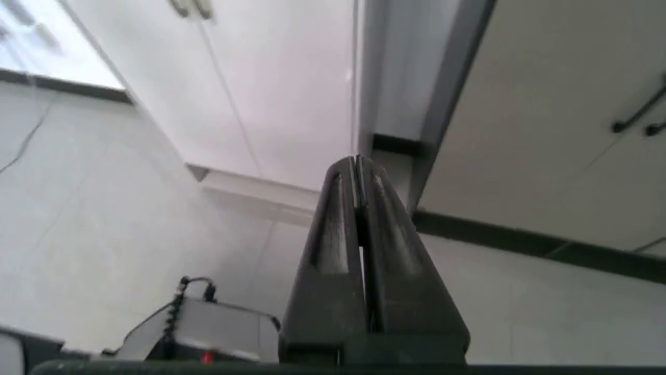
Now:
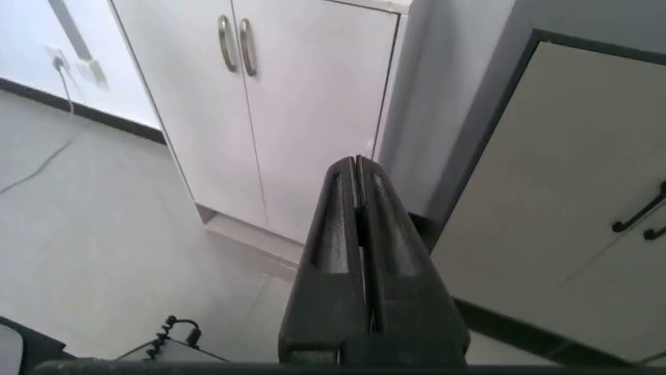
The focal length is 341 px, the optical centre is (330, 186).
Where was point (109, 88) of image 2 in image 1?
[65, 53]
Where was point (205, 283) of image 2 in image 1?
[212, 239]
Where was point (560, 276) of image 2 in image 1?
[558, 183]
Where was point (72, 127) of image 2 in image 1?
[39, 103]
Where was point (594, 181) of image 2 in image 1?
[592, 82]
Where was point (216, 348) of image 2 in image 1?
[234, 297]
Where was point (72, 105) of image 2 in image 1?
[32, 78]
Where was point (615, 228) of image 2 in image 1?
[614, 129]
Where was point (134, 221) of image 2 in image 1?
[129, 189]
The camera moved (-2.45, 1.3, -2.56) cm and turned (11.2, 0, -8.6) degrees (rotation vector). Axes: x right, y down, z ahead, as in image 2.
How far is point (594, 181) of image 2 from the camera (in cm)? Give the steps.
Match in image 1: (592, 82)
Lens distortion: small
With the camera's turn undone = (592, 82) rotated by (-11.2, 0, 8.6) degrees = (592, 190)
Shift in y = 190 − 181 = 9 px, too small to triangulate
Depth ≈ 58.1 cm
